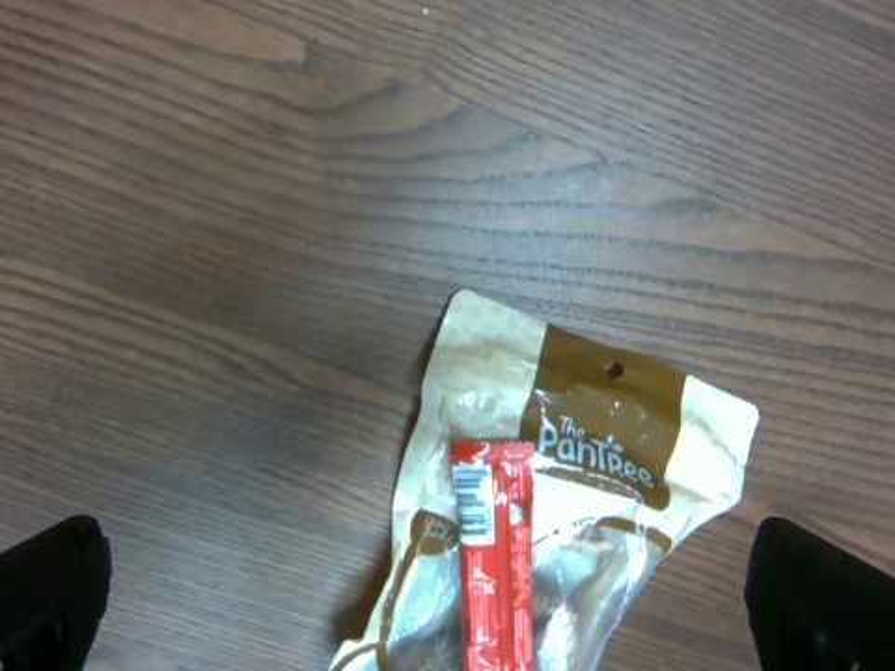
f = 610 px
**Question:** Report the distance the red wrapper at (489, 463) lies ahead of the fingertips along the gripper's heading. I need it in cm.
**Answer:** 12.6 centimetres

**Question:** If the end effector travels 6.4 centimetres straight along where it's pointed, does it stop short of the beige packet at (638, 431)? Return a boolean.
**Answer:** True

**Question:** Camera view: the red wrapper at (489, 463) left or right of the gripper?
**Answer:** Right

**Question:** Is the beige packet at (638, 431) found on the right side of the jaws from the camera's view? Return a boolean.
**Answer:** True

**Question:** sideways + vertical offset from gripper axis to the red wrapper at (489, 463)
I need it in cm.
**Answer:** Right: 2.9 centimetres; down: 8.1 centimetres

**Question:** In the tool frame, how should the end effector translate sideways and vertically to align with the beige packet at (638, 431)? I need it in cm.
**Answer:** Right: 9.4 centimetres; down: 7.7 centimetres

